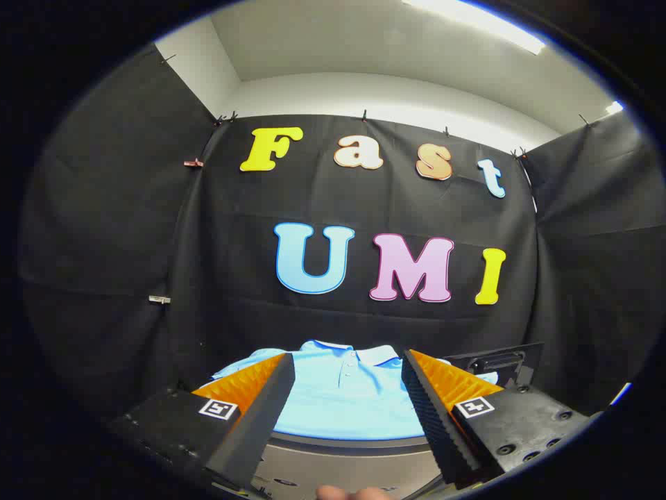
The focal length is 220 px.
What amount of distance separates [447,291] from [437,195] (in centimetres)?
50.2

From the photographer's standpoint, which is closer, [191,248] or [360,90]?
[191,248]

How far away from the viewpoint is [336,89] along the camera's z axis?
1.007 metres

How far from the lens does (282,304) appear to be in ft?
2.835

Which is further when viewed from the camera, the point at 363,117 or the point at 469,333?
the point at 363,117

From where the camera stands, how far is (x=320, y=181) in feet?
3.080

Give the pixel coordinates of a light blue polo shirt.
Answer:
(345, 396)

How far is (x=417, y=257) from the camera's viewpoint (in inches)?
34.87

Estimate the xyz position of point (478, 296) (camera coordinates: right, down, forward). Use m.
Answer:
(0.662, 0.247, 0.846)

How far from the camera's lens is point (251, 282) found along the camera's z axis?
874 millimetres

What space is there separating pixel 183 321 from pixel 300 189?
2.843 ft

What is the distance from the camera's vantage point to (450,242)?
886 millimetres

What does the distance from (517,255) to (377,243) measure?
0.772 meters

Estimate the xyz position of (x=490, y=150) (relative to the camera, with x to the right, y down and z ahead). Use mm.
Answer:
(947, -715, 974)

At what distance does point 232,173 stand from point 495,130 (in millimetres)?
1681

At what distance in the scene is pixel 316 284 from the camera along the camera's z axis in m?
0.876

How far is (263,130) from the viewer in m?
0.977
